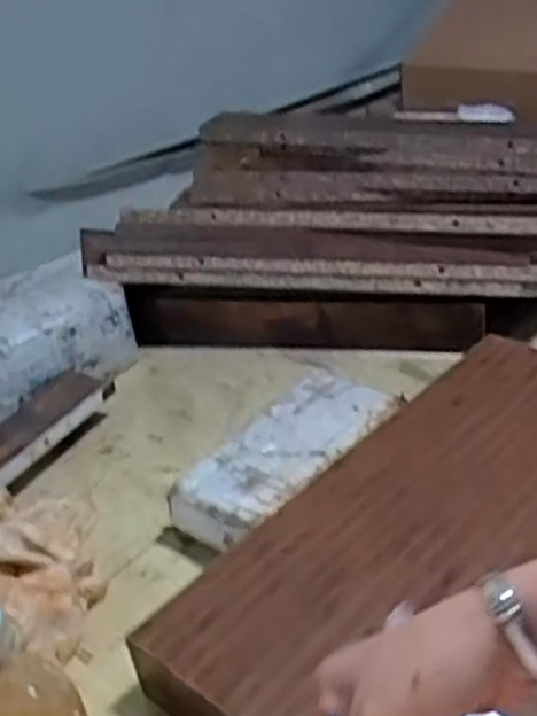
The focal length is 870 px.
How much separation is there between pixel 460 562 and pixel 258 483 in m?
0.18

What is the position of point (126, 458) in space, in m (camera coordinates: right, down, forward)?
(-0.141, 0.101, 0.876)

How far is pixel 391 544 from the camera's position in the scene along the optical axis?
60.5 cm

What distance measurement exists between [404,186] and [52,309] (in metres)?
0.41

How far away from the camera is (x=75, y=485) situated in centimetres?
83.8

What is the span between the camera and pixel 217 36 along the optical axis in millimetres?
1680

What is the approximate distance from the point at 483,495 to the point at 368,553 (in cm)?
10.7

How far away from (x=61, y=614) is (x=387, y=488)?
259 mm

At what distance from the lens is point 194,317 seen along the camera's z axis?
1.04m

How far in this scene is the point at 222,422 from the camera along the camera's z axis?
909mm

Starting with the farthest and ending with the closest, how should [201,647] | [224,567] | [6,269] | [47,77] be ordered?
[47,77]
[6,269]
[224,567]
[201,647]

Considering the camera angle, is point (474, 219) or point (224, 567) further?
point (474, 219)

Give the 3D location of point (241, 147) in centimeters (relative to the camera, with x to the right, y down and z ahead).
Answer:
(-3.2, -25.4, 108.7)

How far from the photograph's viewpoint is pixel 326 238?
945mm

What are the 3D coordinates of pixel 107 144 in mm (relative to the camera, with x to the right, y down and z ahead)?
(-328, -435, 1851)

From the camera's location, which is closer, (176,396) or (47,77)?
(176,396)

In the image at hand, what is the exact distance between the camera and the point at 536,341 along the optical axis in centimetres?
98.1

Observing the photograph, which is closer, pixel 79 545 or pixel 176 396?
pixel 79 545

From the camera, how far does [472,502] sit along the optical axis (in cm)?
63.7

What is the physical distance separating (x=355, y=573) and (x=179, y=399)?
0.42 meters

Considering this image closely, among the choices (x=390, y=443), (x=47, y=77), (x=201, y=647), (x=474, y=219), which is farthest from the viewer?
(x=47, y=77)

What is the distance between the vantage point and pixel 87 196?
1.45 metres

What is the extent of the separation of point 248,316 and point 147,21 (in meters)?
0.85
